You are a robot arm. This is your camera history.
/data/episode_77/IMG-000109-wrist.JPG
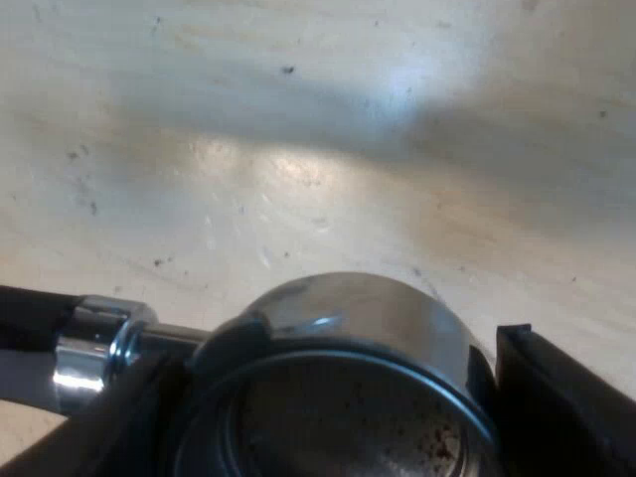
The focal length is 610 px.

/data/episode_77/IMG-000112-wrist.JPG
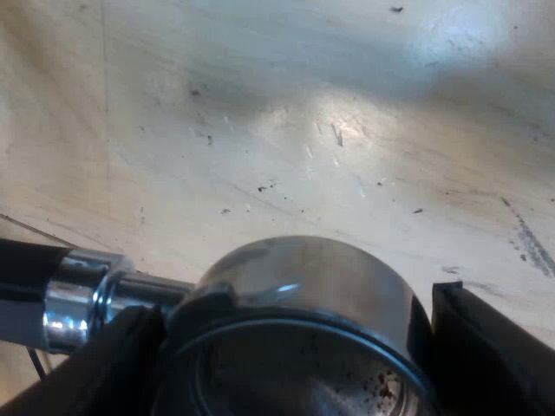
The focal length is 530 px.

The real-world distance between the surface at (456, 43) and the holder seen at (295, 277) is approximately 14.6 cm.
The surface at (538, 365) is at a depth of 7.8 cm.
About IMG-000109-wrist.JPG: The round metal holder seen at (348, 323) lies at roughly 9.7 cm from the camera.
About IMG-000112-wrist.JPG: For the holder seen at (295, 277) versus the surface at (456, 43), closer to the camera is the holder seen at (295, 277).
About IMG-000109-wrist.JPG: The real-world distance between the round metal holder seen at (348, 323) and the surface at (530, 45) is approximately 13.8 cm.
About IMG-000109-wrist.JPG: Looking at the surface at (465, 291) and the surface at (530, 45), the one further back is the surface at (465, 291).
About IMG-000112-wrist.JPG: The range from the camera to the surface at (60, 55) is 28.4 cm.
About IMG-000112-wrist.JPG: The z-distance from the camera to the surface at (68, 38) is 27.8 cm.
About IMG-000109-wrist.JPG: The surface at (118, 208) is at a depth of 26.0 cm.
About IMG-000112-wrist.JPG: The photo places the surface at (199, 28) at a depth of 24.6 cm.
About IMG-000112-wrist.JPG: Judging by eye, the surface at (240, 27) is 23.7 cm from the camera.
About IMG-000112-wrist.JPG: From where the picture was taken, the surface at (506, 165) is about 21.3 cm away.
